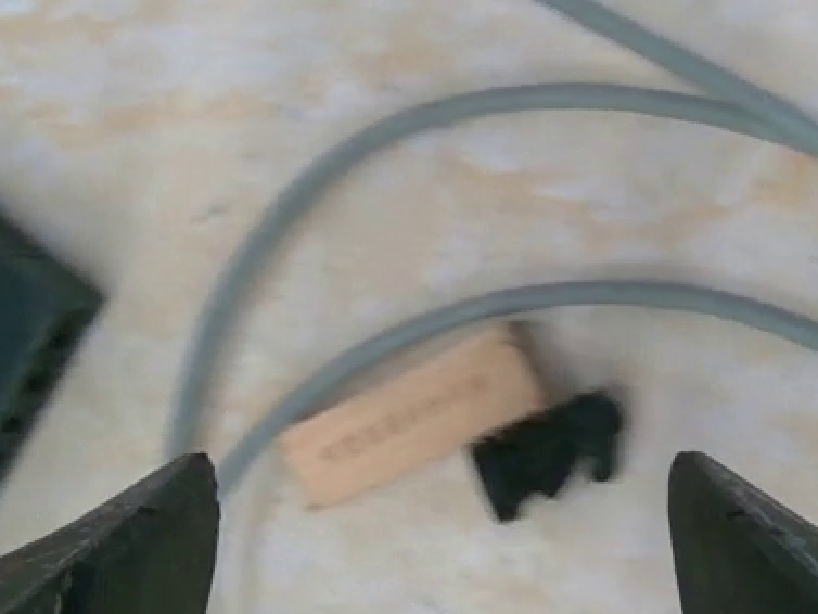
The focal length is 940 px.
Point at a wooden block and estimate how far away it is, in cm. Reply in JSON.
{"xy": [471, 391], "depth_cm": 25.1}
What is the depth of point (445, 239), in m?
0.267
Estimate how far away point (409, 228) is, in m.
0.269
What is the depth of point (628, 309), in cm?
25.4
